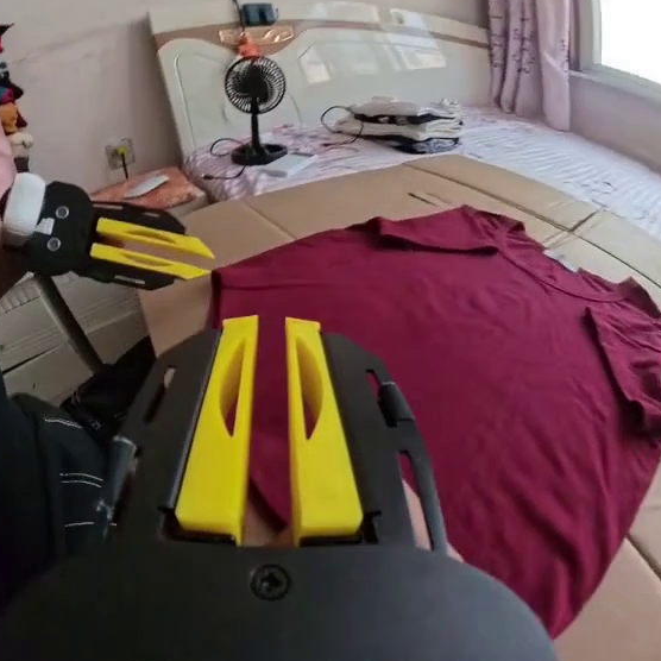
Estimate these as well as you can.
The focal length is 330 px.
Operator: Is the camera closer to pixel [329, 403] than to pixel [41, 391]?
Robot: Yes
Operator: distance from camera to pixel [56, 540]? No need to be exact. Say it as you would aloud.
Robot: Nineteen centimetres
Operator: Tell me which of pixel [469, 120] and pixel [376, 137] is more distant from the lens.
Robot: Pixel [469, 120]
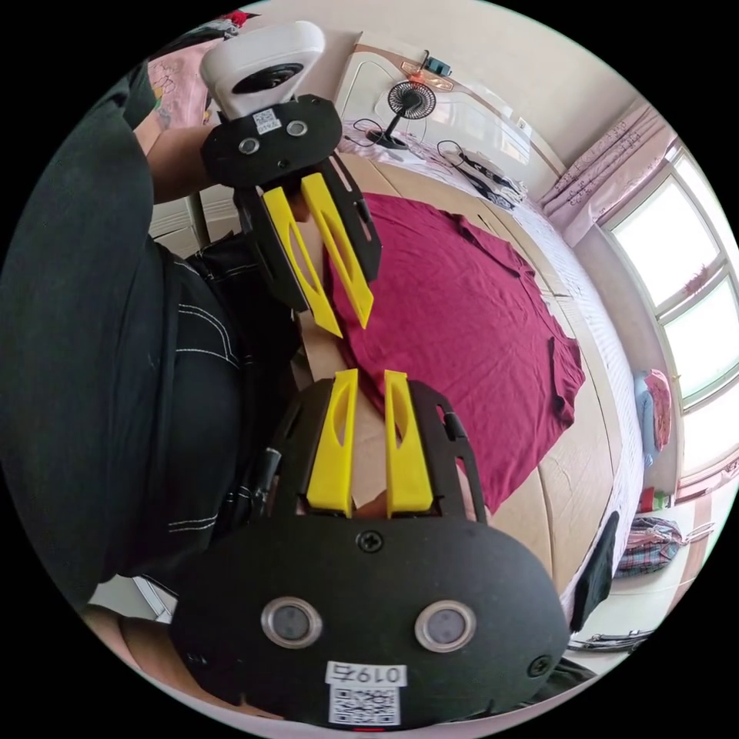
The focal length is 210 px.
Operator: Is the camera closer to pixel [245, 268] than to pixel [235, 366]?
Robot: No
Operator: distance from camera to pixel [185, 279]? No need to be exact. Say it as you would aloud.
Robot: Twenty centimetres
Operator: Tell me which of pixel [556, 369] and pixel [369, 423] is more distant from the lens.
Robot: Pixel [556, 369]
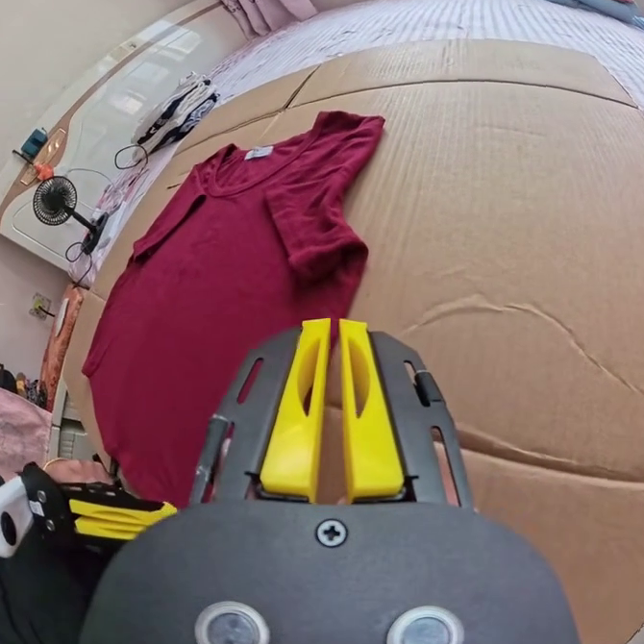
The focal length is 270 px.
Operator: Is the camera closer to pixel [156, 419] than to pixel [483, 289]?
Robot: No
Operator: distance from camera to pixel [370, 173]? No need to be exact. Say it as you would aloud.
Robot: Thirty-one centimetres
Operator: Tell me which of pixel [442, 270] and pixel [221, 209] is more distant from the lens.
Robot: Pixel [221, 209]
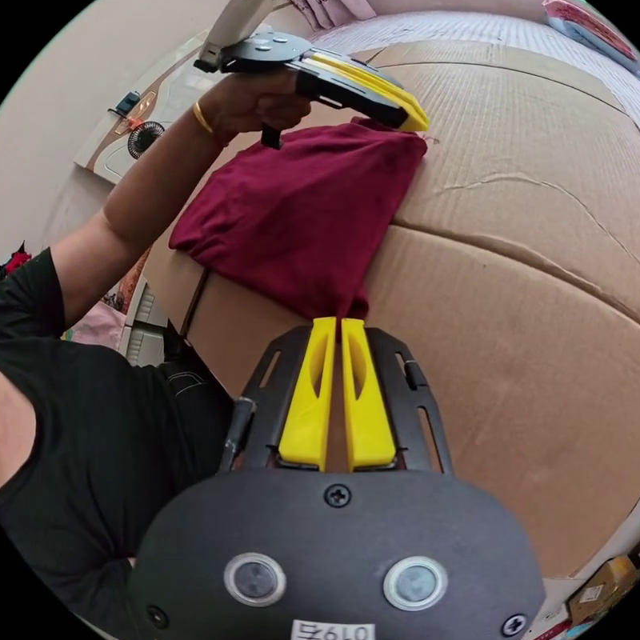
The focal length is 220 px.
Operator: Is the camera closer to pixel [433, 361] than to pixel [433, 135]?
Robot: Yes
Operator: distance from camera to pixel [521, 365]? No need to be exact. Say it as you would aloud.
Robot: Fourteen centimetres
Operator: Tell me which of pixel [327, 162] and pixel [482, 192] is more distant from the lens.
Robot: Pixel [327, 162]
